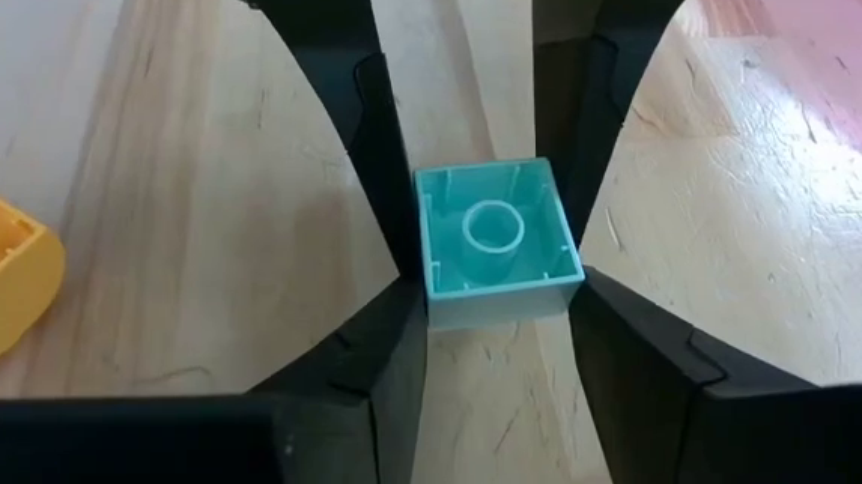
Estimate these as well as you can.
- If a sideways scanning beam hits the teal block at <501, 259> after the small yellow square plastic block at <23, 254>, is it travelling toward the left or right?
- right
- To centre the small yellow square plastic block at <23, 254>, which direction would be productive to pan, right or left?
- left
